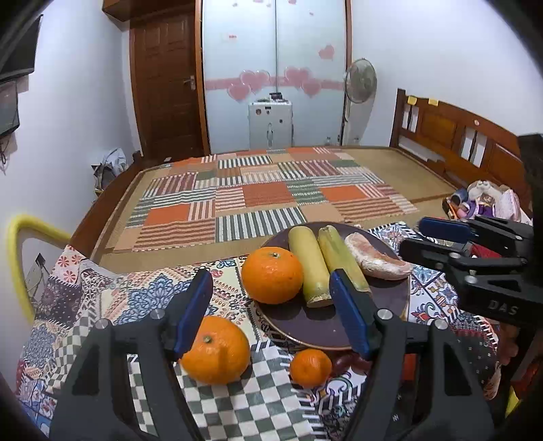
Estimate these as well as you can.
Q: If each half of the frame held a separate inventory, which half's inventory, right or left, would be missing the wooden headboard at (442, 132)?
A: Left.
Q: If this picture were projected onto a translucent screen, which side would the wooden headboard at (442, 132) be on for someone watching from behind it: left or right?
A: Left.
